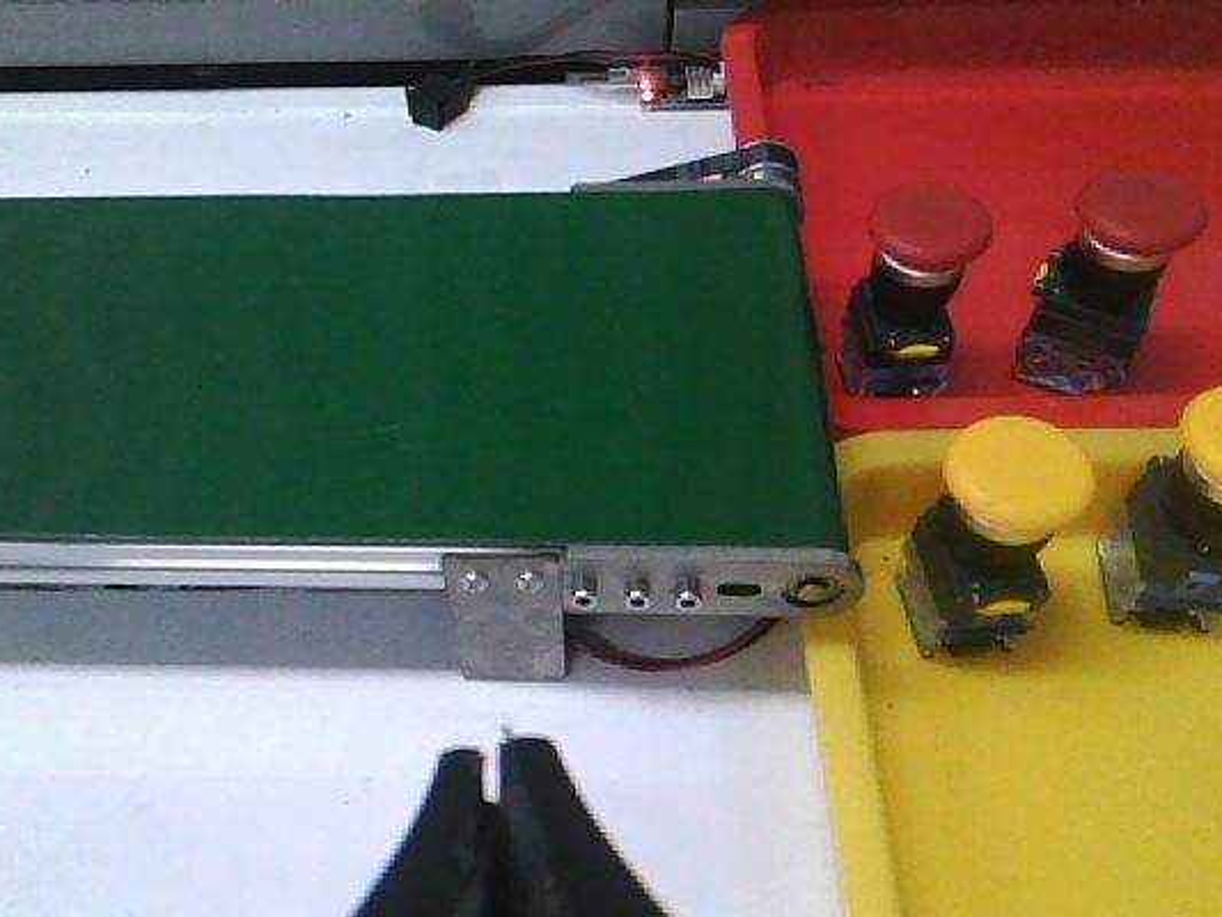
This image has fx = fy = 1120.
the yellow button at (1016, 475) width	3.6 cm.
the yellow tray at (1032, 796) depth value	32.4 cm.
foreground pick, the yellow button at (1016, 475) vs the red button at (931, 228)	The yellow button.
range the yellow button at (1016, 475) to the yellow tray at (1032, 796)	9.6 cm.
